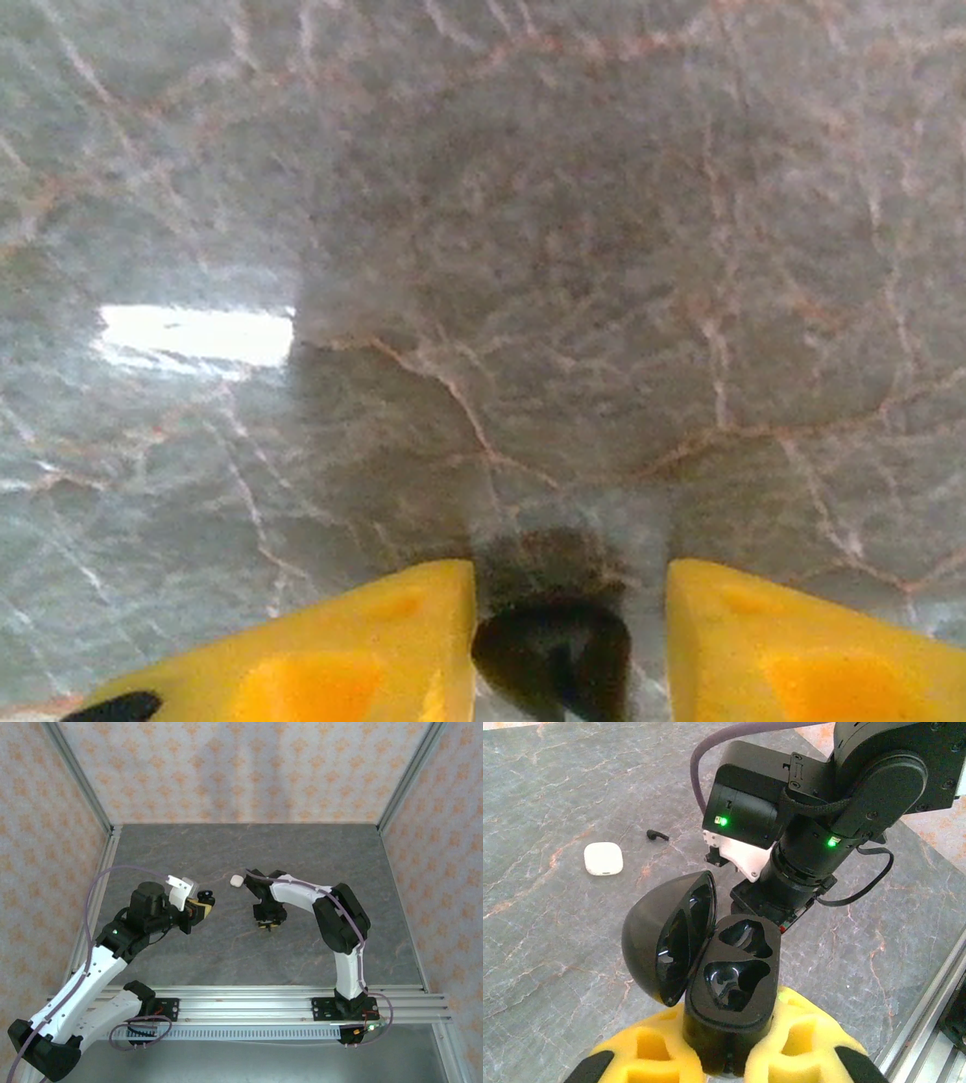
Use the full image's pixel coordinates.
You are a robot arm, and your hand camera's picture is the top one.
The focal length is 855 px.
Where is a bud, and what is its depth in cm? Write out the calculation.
Position in the image: (557, 666)
Edges: (534, 718), (619, 620)
Apparent span = √((619 − 534)² + (718 − 620)²) = 130 px
Real span ≈ 1.3 cm
Distance from the camera = focal length × real span ÷ apparent span = 855 × 1.3 ÷ 130 = 8.6 cm
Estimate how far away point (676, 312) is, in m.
0.077
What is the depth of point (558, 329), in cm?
7.8
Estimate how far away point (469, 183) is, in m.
0.072
